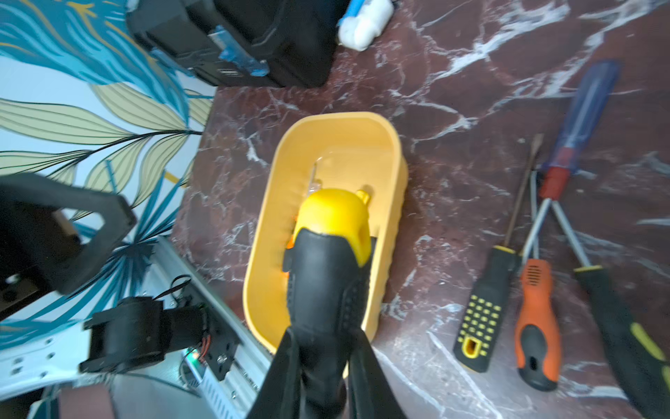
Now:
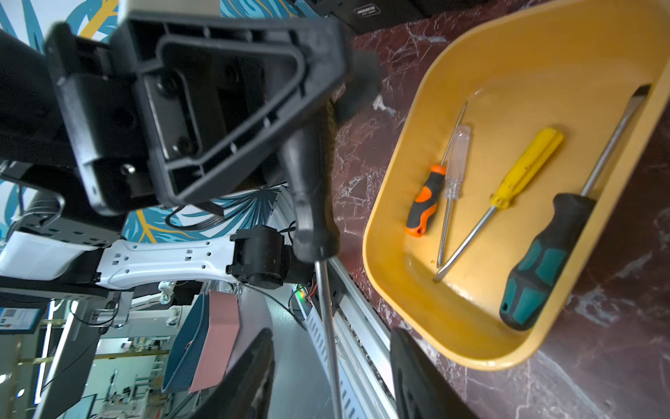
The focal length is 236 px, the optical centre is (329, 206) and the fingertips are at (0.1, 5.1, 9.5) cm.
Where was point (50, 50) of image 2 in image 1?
out of view
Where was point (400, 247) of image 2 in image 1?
[280, 288]
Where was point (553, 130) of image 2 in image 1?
[362, 192]
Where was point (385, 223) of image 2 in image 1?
[263, 270]
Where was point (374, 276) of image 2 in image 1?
[256, 328]
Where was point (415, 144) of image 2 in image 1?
[279, 201]
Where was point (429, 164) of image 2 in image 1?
[293, 214]
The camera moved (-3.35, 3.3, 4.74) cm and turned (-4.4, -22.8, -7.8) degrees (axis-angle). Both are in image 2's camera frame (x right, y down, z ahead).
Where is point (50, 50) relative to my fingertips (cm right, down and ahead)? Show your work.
Same point in image 1: out of view, so can't triangulate
Estimated depth ≈ 8.0 cm
Right of the camera ≈ -9.5 cm
Down from the camera ≈ -5.0 cm
From the fingertips = (right, down, depth) - fingertips = (-9.5, -5.0, 8.0) - (0.1, 5.1, 9.5) = (-9.6, -10.1, -1.5) cm
Between the fingers? no
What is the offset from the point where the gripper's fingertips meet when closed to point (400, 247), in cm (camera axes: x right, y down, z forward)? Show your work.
Same point in image 1: (280, 288)
Lens distortion: small
With the camera's turn undone = (280, 288) rotated by (4.4, 22.8, 7.8) degrees = (366, 267)
Disparity in x = 366 - 400 = -34 px
Pixels from centre = 366 - 329 = 37 px
Depth = (focal length * move right - pixels from centre * move ahead) / disparity = (236 * (-3.35) - 37 * 4.74) / (-34) = (-790.6 - 175.38) / (-34) = -965.98 / (-34) = 28.4 cm
Right of the camera ≈ 8.6 cm
Down from the camera ≈ 4.6 cm
From the fingertips = (right, down, depth) - fingertips = (8.6, 4.6, 28.4) - (0.1, 5.1, 9.5) = (8.5, -0.5, 18.9) cm
Between the fingers? no
